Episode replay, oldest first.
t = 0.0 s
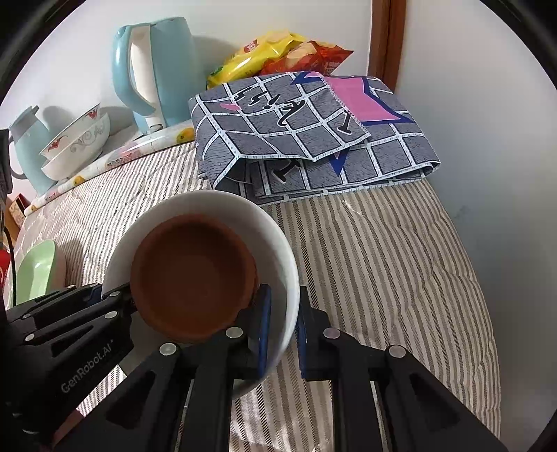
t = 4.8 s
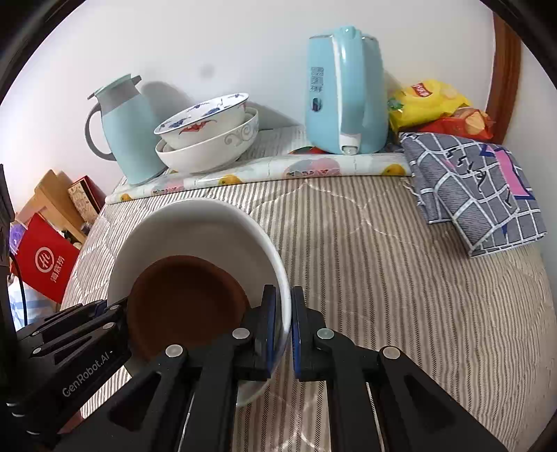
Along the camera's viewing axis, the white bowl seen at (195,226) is 13.5 centimetres out.
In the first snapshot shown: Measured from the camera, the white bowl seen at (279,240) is 10.9 centimetres away.
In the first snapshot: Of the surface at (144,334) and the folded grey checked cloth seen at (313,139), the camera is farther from the folded grey checked cloth seen at (313,139).
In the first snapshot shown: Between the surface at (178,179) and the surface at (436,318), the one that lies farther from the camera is the surface at (178,179).
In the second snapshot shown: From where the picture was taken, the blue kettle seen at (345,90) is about 19.2 centimetres away.
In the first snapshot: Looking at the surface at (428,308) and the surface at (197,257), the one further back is the surface at (428,308).
